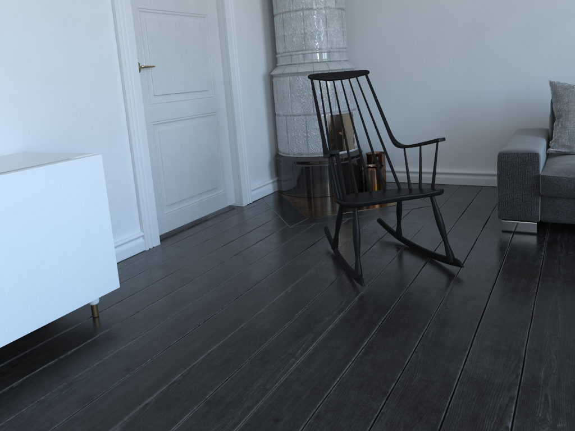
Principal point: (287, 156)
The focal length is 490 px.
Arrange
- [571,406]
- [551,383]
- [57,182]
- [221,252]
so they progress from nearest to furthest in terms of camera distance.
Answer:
[571,406] < [551,383] < [57,182] < [221,252]

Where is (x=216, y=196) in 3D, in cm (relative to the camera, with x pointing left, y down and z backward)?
(54, 31, -378)

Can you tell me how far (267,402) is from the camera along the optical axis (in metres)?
1.55

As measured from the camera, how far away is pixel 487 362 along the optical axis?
1666 millimetres

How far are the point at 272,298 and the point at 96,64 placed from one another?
63.6 inches

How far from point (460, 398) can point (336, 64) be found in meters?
2.87

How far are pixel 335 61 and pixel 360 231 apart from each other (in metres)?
1.53

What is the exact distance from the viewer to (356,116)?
4.23m

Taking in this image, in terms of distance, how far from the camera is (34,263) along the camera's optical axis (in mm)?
1878

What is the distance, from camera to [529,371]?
5.24ft

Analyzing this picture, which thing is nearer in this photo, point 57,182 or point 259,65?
point 57,182

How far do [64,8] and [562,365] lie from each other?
2.71m

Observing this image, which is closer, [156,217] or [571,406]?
[571,406]

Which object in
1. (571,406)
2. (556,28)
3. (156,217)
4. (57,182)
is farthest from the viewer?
(556,28)

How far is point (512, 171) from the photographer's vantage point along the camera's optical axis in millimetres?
2818

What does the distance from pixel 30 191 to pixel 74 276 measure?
1.35 feet

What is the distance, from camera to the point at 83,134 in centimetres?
270

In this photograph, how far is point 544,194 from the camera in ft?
8.98

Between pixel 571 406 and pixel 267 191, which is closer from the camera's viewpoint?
pixel 571 406

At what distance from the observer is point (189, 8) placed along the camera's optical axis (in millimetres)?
3491

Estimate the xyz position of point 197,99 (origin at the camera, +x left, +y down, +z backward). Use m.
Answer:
(0.65, -0.41, -3.58)

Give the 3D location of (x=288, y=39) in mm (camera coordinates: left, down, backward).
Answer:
(-7, -950, -3994)

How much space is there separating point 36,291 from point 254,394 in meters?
0.94
